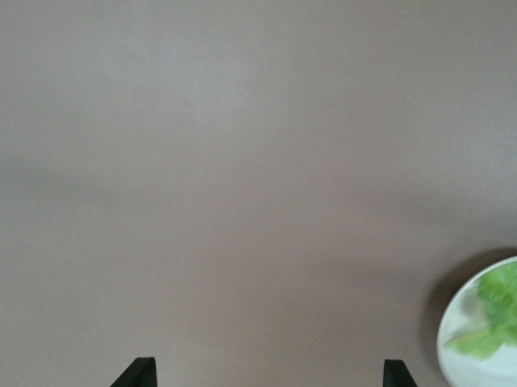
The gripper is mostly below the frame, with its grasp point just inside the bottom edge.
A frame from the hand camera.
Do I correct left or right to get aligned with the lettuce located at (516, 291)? right
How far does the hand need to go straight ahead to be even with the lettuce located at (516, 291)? 32.7 centimeters
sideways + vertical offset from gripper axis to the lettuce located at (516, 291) 29.7 centimeters right and 3.8 centimeters down
